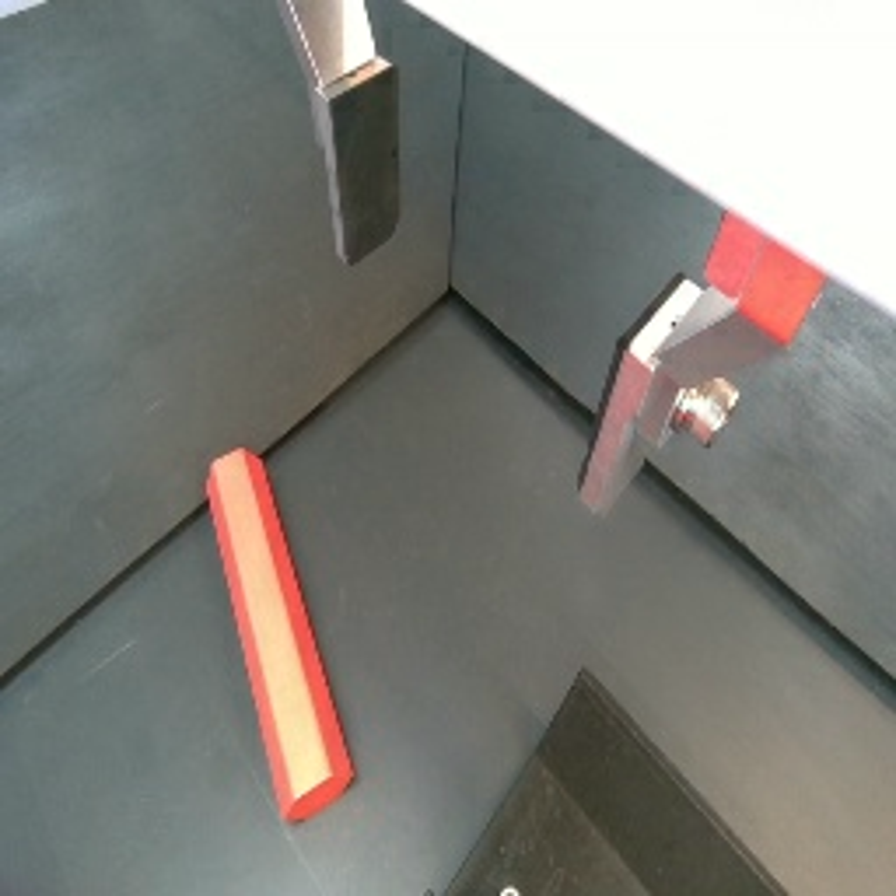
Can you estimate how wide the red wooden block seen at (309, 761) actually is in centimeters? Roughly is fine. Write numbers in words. three centimetres
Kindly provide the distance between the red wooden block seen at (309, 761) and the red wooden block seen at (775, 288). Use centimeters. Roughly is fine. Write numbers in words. twenty-two centimetres
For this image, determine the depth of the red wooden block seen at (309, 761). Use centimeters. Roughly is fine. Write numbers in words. twenty-four centimetres
